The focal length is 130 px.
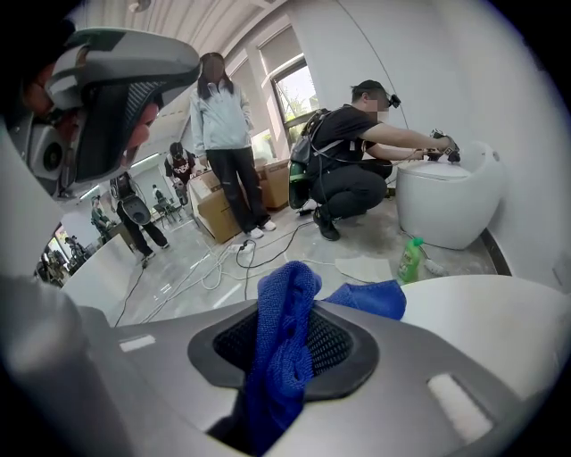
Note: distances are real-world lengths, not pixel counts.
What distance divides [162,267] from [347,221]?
6.451 ft

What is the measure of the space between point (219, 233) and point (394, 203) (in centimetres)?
177.7

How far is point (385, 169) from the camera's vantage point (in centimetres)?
81.7

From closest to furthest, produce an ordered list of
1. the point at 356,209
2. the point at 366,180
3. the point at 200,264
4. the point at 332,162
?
the point at 366,180
the point at 356,209
the point at 332,162
the point at 200,264

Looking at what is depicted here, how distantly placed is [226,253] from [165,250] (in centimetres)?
133.7

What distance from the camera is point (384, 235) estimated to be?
0.81 meters

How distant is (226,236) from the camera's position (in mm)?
1291

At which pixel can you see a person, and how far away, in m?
(357, 151), 0.695 m

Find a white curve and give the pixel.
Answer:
[500,312]

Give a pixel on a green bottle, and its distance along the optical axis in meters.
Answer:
[409, 260], 0.456 meters

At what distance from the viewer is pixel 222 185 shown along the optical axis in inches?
38.23

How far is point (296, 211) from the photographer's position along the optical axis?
1502 mm

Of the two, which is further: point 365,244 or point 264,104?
point 264,104

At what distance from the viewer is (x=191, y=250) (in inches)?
53.28

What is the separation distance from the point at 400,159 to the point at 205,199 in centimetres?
154.5

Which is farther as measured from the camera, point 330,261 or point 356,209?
point 330,261

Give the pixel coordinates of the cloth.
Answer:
(280, 357)

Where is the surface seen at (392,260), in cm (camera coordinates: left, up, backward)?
(-59.4, -16.7, -62.9)

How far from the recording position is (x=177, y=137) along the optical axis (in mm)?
3575

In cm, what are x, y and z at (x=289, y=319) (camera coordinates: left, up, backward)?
(-0.3, -6.2, -8.4)

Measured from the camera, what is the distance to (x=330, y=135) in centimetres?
66.4
